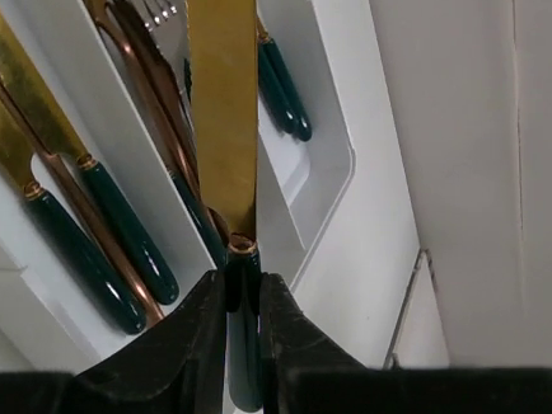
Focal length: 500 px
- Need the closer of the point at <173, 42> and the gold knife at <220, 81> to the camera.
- the gold knife at <220, 81>
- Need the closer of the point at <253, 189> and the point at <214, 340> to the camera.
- the point at <214, 340>
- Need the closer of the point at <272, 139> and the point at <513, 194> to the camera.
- the point at <272, 139>
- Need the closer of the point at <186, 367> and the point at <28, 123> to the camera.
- the point at <186, 367>
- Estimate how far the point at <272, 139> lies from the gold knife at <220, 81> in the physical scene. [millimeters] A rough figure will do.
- 252 mm
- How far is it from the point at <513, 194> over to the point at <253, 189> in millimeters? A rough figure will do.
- 607 mm
